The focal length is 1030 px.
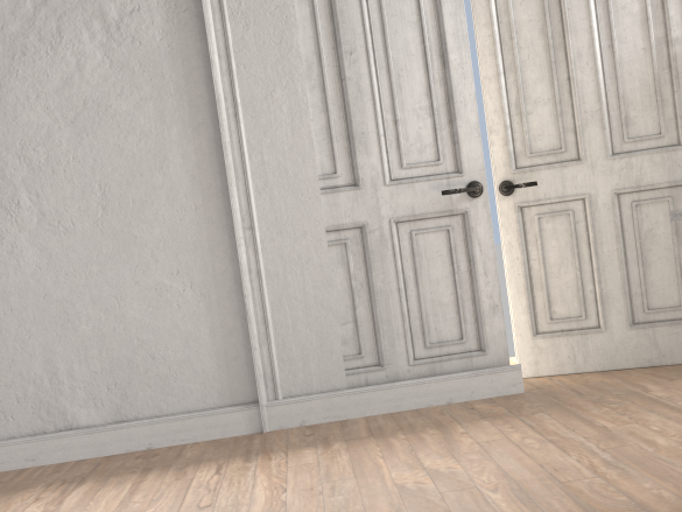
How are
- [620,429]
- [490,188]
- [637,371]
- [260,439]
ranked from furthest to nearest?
[490,188] > [637,371] > [260,439] > [620,429]

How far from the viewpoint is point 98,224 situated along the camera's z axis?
478 cm

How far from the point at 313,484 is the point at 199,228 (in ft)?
5.37

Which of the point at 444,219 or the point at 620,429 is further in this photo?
the point at 444,219

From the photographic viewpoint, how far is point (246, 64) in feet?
15.8

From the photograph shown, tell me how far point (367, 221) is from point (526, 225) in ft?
3.01

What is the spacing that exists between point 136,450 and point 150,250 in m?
0.92

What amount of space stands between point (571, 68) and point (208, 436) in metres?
2.51

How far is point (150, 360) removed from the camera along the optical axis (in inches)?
189

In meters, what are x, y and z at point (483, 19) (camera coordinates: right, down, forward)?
(0.72, -1.20, 5.26)

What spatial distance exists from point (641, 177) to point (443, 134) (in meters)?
1.02

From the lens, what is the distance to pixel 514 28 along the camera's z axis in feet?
17.1

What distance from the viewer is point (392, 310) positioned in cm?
486

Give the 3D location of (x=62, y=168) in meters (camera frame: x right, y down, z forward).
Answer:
(-1.25, -0.39, 4.77)

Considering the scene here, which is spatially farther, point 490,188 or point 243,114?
point 490,188

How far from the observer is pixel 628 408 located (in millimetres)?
4082

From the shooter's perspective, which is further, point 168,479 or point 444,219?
point 444,219

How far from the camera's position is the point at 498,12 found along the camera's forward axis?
5.25 meters

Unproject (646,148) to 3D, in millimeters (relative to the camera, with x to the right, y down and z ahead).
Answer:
(1504, -529, 5026)

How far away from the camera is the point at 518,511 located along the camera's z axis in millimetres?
2847

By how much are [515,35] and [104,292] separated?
238 centimetres

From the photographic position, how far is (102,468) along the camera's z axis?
446 cm

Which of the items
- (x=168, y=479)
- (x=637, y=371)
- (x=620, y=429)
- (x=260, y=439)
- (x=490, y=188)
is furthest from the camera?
(x=490, y=188)
